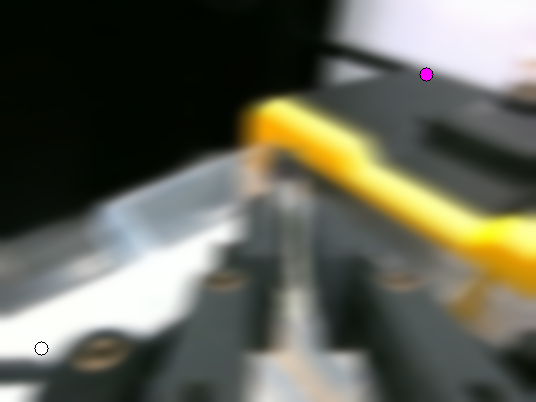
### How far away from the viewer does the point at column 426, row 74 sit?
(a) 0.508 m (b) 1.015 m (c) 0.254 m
(c)

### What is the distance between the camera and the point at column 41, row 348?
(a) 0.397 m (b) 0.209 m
(a)

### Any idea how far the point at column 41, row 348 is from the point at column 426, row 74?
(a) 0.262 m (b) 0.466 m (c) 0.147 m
(b)

